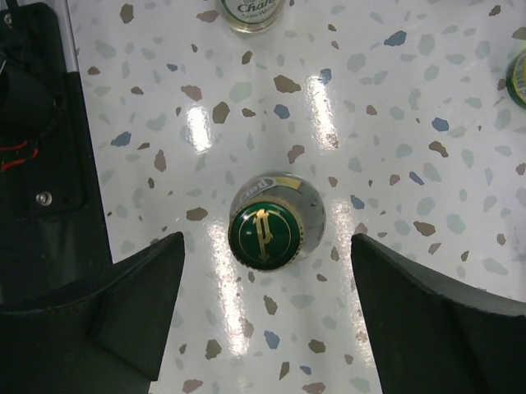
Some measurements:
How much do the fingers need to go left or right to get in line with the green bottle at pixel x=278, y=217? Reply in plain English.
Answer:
About 0.4 cm to the right.
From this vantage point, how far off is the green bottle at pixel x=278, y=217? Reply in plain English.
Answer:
11.4 cm or so.
